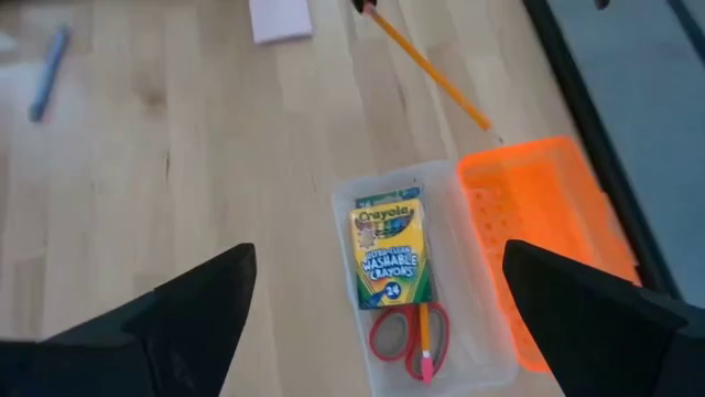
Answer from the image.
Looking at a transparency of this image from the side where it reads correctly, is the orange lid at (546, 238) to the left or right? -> Right.
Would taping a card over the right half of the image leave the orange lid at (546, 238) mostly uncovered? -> No.
